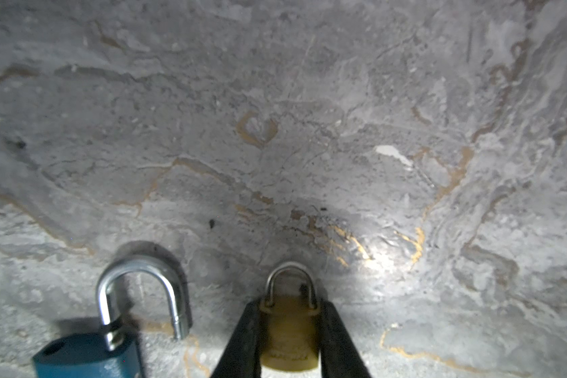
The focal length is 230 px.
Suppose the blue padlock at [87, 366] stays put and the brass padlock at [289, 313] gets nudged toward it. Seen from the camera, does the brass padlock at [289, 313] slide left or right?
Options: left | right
left
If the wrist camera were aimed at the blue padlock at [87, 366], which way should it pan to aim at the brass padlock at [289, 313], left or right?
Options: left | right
right
